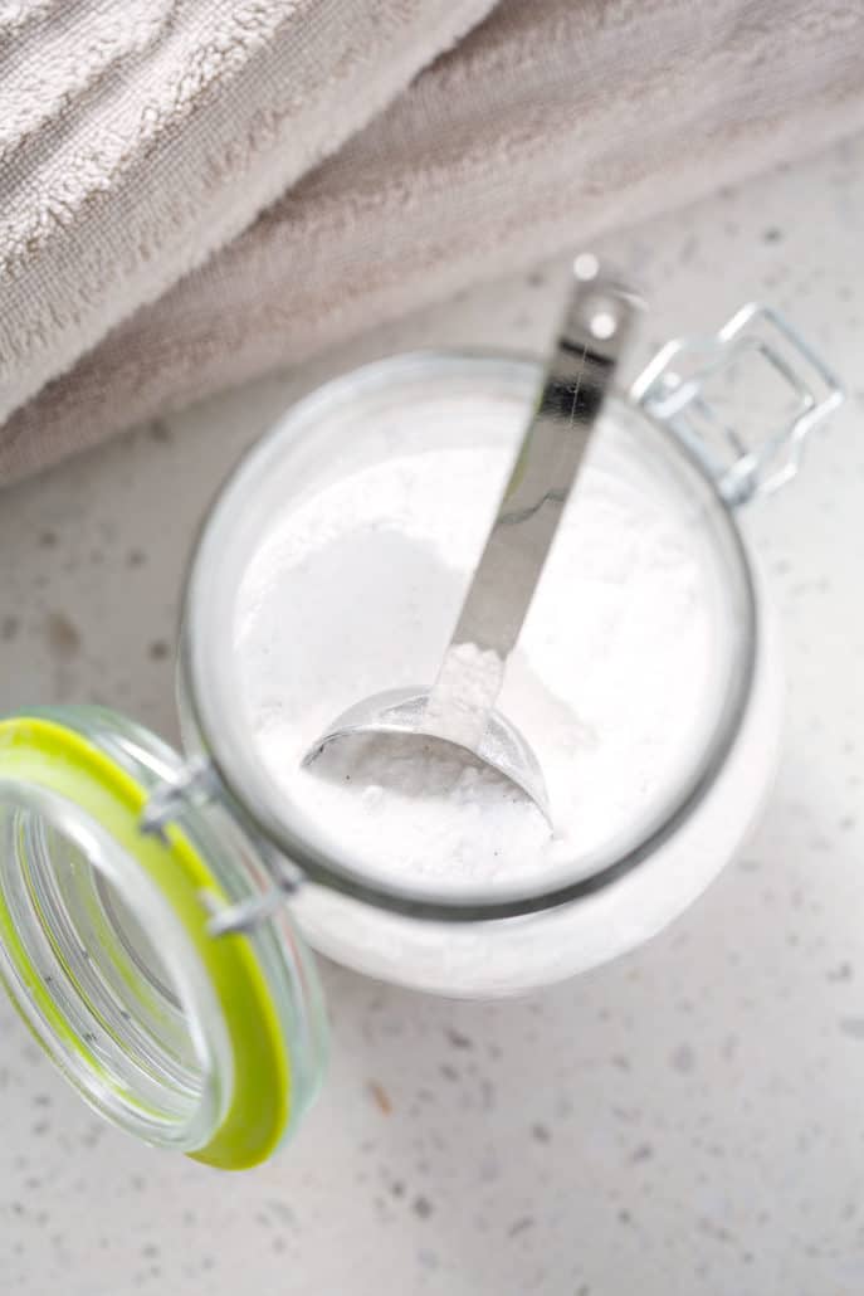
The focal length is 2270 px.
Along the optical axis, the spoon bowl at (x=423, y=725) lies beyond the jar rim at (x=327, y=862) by 5.8 cm.
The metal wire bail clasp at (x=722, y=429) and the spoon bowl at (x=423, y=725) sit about 8.0 cm from each other.
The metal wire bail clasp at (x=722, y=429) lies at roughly 38.8 cm from the camera.
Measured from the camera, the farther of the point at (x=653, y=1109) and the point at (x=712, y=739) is the point at (x=653, y=1109).
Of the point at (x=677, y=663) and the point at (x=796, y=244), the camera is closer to the point at (x=677, y=663).
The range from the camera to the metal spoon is 40.0 cm.
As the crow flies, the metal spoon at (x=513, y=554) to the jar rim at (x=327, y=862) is 6.9 cm.
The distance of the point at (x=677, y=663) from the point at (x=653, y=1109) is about 12.4 cm.
